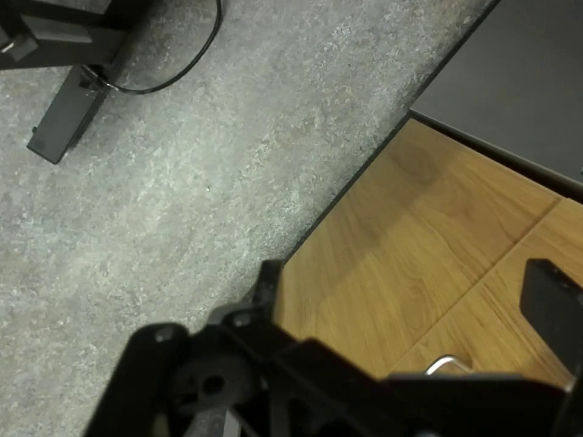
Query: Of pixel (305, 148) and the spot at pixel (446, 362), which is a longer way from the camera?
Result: Pixel (305, 148)
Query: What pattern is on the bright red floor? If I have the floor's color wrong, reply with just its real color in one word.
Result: Gray
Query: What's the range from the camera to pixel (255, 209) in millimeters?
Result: 1163 mm
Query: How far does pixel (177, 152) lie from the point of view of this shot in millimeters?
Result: 1114 mm
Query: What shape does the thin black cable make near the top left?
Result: A curved arc
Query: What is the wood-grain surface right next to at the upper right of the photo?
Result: It is next to a flat dark gray panel.
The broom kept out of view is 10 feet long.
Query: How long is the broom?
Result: 10 feet
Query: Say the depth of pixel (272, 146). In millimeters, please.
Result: 1111 mm
